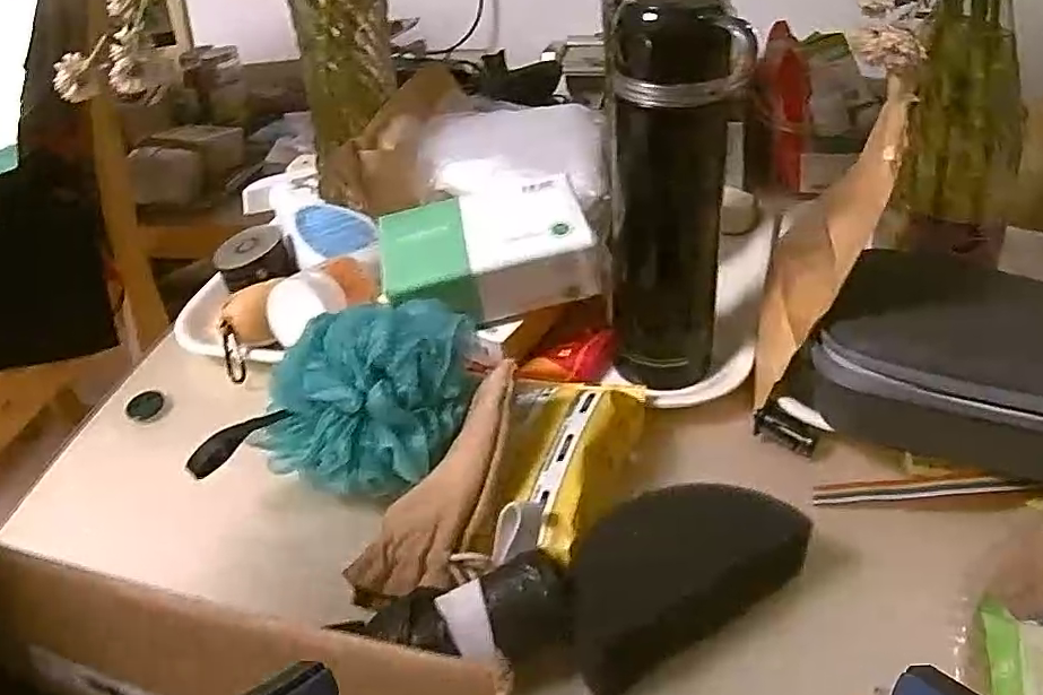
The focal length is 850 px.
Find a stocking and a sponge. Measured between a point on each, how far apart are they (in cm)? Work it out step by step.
Stocking: at (451, 497), depth: about 39.7 cm
Sponge: at (683, 576), depth: about 37.7 cm
Gap in the image plane: about 11.3 cm
Depth gap = 39.7 - 37.7 = 2.0 cm
Straight-line distance = sqrt(gap in the image plane^2 + depth gap^2) = sqrt(11.3^2 + 2.0^2) = 11.5 cm
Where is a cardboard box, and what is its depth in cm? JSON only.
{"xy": [101, 644], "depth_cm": 23.6}
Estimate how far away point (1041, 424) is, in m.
0.404
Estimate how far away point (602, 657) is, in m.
0.356
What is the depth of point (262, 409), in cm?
53.5
